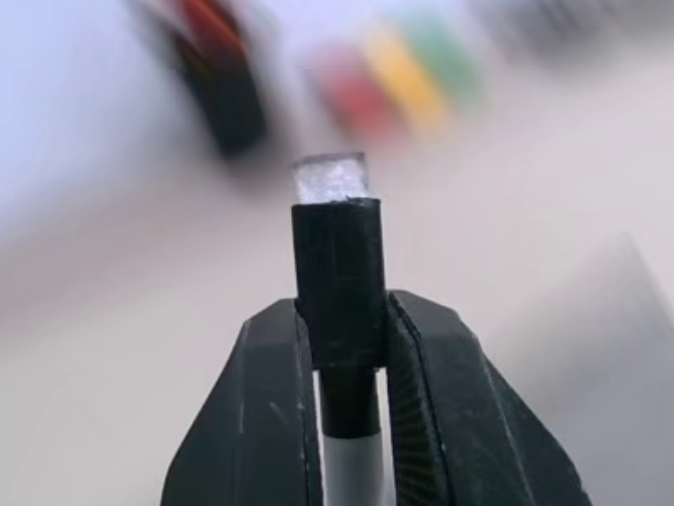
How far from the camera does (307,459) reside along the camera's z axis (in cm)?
6.6

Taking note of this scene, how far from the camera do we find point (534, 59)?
52.3cm

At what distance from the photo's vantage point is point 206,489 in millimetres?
63

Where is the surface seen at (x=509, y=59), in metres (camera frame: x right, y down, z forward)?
(0.135, -0.152, 0.537)

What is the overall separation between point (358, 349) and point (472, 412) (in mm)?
31

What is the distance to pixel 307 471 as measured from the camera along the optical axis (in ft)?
0.212

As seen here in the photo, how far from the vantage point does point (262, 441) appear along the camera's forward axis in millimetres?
67

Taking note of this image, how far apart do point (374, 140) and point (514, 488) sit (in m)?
0.451

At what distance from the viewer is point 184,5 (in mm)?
460

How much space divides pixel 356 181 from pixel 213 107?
1.414 feet

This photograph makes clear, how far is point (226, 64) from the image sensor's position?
1.627ft

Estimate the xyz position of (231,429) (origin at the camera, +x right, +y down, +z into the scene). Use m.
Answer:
(-0.011, 0.018, 0.069)

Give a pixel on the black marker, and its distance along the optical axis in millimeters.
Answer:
(339, 260), 98 millimeters

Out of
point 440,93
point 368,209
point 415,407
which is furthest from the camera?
point 440,93

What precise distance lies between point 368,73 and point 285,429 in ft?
1.683

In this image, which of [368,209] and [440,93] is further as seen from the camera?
[440,93]

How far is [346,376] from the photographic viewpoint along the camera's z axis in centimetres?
10.0
